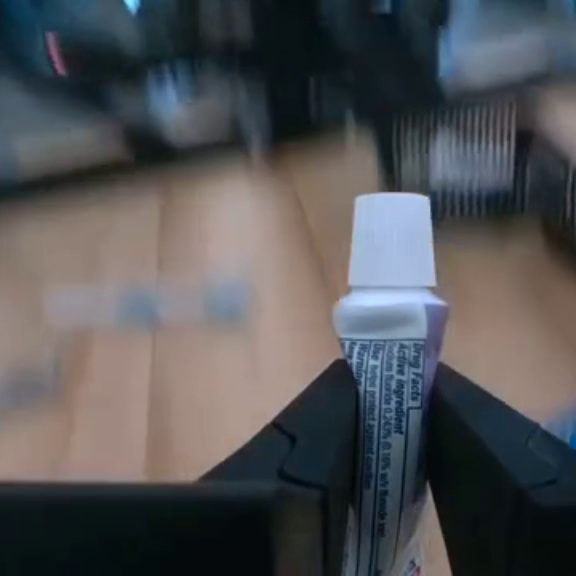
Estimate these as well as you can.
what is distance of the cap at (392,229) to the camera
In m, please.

0.100 m.

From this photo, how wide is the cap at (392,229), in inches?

0.6 in.

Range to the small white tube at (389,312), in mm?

91 mm.

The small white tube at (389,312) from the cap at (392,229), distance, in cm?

1.8 cm.

